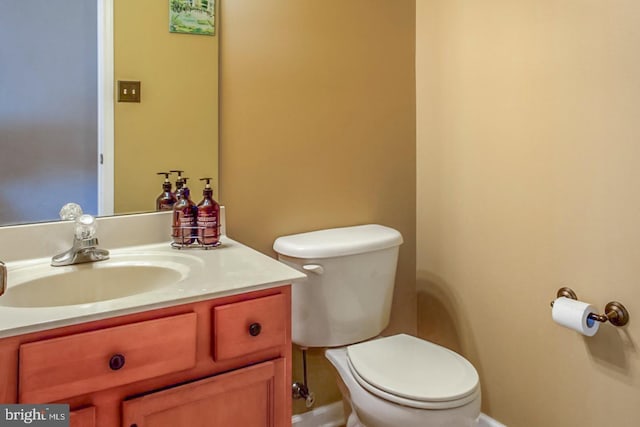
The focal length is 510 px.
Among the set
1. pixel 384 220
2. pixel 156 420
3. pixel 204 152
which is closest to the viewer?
pixel 156 420

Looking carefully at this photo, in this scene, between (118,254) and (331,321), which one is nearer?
(118,254)

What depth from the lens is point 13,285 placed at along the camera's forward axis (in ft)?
3.73

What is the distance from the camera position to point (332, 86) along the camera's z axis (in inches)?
72.6

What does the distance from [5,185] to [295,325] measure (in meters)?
0.94

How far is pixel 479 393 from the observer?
1.43 m

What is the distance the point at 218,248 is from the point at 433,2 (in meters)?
1.28

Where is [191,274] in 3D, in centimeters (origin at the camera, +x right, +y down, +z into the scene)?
(-31, 15, 121)

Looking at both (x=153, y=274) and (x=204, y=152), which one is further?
(x=204, y=152)

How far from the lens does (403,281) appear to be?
2104mm

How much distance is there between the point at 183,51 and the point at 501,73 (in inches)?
40.9

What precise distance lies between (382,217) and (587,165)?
78cm

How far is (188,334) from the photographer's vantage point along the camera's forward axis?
1.06 m

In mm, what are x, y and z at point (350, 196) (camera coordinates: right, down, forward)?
(116, -64, 1923)

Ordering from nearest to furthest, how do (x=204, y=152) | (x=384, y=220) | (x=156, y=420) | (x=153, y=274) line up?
(x=156, y=420) < (x=153, y=274) < (x=204, y=152) < (x=384, y=220)

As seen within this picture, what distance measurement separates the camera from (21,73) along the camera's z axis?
4.34ft

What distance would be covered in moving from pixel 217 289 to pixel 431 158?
1.21 meters

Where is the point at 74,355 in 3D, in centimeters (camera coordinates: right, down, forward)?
(-45, 26, 94)

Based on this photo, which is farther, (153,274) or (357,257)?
(357,257)

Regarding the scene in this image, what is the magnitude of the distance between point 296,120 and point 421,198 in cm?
65

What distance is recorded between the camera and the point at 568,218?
5.00ft

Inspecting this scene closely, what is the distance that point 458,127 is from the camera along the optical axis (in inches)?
74.5

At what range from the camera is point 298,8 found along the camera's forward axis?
1.75 meters
